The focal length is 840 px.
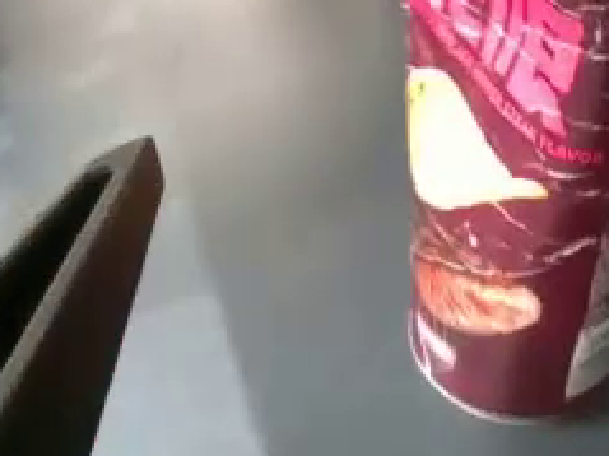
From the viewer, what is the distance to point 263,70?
365 mm

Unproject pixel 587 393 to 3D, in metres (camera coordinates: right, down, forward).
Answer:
(0.078, 0.046, 0.225)

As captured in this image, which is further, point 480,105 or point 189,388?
point 189,388

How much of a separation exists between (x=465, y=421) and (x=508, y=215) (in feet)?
0.312

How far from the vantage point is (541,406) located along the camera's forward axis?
0.223m

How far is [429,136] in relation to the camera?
175 mm

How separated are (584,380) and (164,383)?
12.7cm

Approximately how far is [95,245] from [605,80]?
86 mm

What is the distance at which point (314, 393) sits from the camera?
257 millimetres

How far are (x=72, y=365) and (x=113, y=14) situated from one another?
34.0 centimetres

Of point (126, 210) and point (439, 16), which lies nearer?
point (126, 210)

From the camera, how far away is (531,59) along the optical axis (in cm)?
13.9

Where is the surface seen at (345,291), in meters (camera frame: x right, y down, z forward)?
(0.014, 0.021, 0.280)

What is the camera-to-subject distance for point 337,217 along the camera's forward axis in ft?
0.990

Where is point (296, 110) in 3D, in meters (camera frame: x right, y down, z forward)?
(-0.002, -0.048, 0.344)

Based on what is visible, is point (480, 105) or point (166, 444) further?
point (166, 444)

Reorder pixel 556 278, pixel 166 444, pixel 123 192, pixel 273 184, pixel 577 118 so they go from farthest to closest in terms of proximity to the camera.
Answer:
pixel 273 184 → pixel 166 444 → pixel 556 278 → pixel 577 118 → pixel 123 192

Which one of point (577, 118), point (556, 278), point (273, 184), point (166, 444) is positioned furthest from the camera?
point (273, 184)

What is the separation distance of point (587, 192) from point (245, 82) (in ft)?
0.737

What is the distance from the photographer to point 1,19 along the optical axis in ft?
1.372

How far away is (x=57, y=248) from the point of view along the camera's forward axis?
4.03 inches

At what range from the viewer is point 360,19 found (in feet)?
1.249
